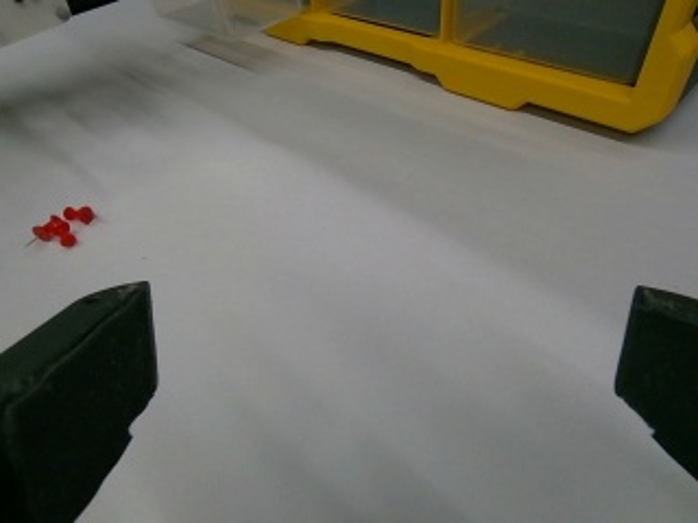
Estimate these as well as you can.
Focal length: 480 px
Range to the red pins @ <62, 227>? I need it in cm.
approx. 24.1 cm
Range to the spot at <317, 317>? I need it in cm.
approx. 19.0 cm
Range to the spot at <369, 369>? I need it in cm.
approx. 17.1 cm
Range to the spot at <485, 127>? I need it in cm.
approx. 27.4 cm
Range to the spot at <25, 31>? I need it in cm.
approx. 24.4 cm
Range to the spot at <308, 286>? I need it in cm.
approx. 20.2 cm
